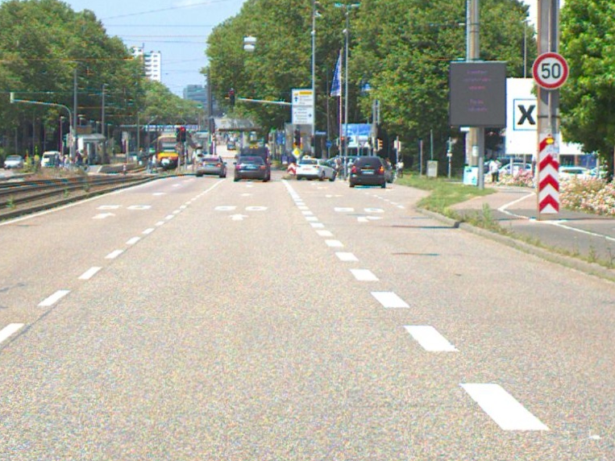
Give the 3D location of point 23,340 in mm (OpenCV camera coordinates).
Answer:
(-2034, 783, 19807)

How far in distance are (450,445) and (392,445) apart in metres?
0.28

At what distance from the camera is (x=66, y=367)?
17.5 meters

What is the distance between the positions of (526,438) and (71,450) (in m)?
2.30

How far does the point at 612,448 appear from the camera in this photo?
13.2 metres

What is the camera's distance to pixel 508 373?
57.1 ft

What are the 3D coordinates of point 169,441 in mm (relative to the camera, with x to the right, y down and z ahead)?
(-663, 1010, 13312)

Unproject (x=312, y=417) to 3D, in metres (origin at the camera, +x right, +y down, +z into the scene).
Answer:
(0.03, 0.98, 14.50)

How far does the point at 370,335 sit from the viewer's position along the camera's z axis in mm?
20568

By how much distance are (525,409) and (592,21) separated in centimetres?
5066

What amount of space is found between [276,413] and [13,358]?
3986mm

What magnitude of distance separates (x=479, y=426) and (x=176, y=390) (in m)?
2.39

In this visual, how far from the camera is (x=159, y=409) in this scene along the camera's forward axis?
14.8 m

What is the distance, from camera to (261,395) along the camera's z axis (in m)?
15.8

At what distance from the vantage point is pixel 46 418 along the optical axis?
14.3 metres

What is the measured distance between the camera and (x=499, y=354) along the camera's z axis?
1939 cm

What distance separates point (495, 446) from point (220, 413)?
204 cm

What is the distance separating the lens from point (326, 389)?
16135 millimetres
